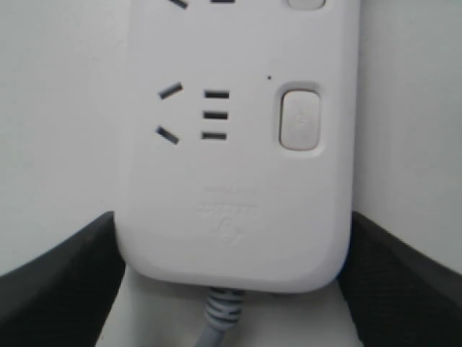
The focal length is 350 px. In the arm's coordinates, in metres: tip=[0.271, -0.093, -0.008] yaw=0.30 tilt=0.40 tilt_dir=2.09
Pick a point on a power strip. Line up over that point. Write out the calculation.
Power strip: at (238, 181)
Spot straight below the gripper: (234, 252)
Offset right in the image ≈ 0.002 m
Offset up in the image ≈ 0.024 m
Image right, in the arm's axes = (cos(yaw), sin(yaw)) = (cos(0.30), sin(0.30)) = (0.955, 0.296)
Image up, in the arm's axes = (-sin(yaw), cos(yaw)) = (-0.296, 0.955)
Move = offset right × image right + offset up × image up = 0.002 × (0.955, 0.296) + 0.024 × (-0.296, 0.955) = (-0.005, 0.024) m
New position = tip + move = (0.271, -0.093) + (-0.005, 0.024) = (0.266, -0.069) m
Length of the move = √((-0.005)² + 0.024²) = 0.025 m
Lined up before the move (within 0.02 m)? 0.025 ≥ 0.02, so no
